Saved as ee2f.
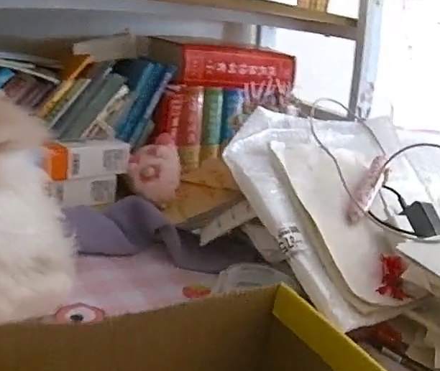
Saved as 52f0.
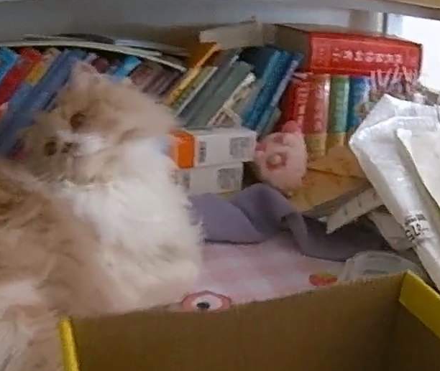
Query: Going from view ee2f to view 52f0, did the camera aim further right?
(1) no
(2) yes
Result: 1
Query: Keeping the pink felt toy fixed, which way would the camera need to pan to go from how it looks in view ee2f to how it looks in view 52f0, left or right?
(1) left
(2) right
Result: 1
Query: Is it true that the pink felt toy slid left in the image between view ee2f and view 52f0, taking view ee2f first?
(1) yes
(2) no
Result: 2
